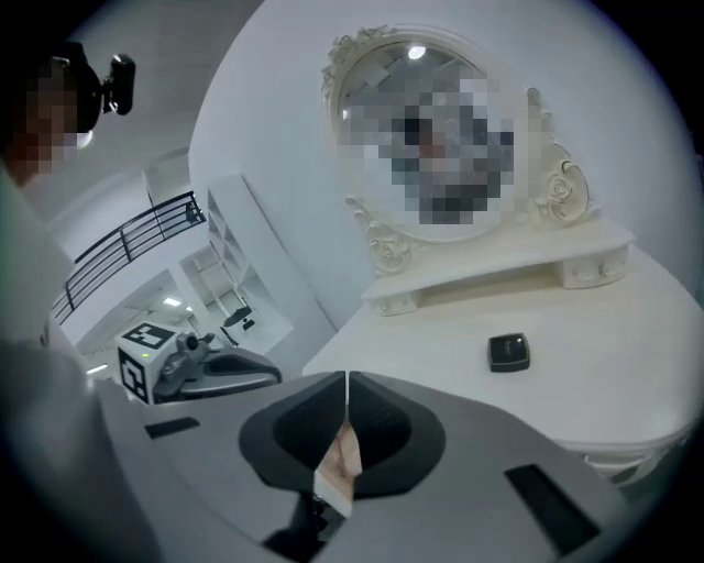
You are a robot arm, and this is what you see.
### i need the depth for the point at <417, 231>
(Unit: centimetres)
45.7 centimetres

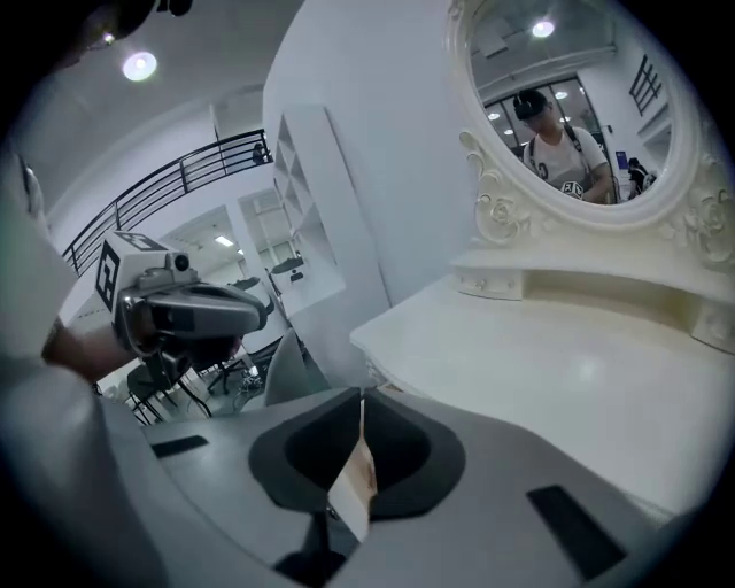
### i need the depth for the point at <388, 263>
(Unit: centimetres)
98.1 centimetres

